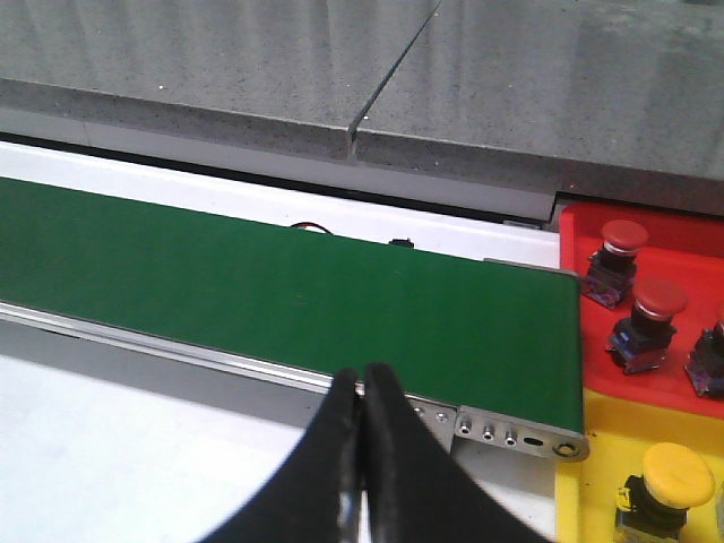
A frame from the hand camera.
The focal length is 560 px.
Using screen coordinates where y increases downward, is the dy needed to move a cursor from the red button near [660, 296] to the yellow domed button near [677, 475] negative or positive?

positive

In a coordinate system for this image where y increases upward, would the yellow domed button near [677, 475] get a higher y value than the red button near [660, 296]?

no

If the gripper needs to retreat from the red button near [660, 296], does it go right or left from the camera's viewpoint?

left

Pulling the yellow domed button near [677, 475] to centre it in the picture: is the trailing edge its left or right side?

right

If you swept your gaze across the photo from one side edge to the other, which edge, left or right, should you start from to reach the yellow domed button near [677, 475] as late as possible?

left

